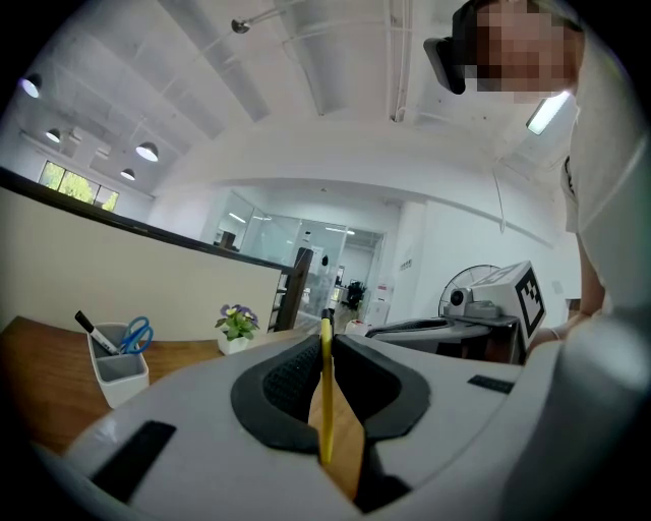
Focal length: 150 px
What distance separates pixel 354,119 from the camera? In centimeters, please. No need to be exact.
184
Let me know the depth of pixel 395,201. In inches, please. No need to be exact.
130
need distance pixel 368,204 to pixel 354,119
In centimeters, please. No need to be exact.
195
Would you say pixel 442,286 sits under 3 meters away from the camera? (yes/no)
Yes
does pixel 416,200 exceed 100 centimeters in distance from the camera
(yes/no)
Yes
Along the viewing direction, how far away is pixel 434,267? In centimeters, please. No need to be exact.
134
